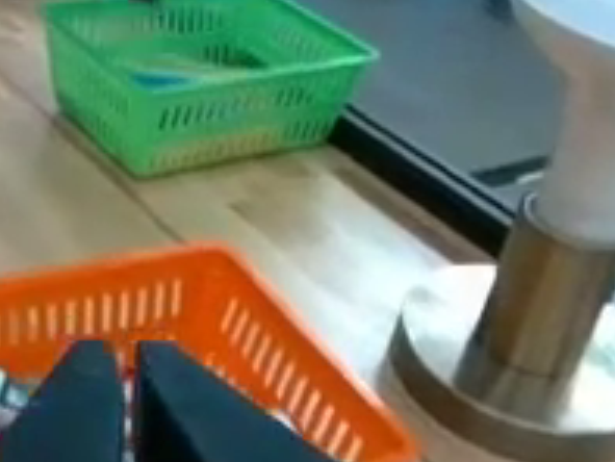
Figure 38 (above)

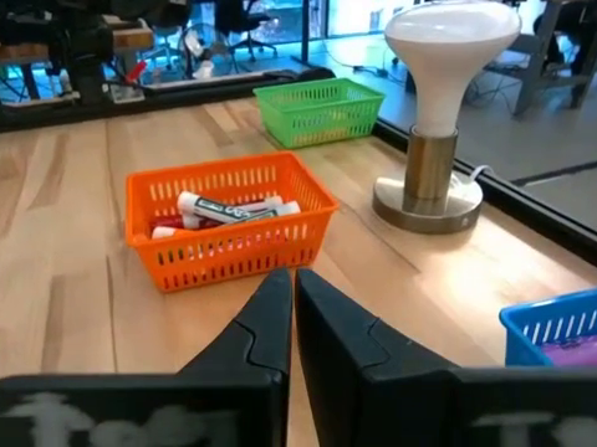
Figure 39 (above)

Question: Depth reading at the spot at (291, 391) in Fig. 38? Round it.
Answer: 34 cm

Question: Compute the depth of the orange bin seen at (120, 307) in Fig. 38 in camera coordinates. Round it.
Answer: 35 cm

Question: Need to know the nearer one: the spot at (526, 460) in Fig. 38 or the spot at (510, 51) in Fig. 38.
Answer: the spot at (526, 460) in Fig. 38

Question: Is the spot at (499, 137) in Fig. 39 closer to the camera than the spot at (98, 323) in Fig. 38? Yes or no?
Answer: no

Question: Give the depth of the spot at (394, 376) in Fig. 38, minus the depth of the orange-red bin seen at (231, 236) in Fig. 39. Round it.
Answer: 14 cm

